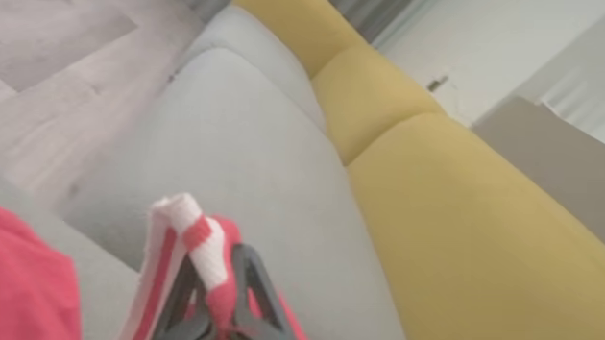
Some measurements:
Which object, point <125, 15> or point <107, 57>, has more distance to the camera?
Point <125, 15>.
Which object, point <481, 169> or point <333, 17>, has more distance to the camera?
Point <333, 17>.
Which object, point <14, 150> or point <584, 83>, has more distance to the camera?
Point <584, 83>.
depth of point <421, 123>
1.53 m.
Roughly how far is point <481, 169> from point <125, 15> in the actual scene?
1.70 m.
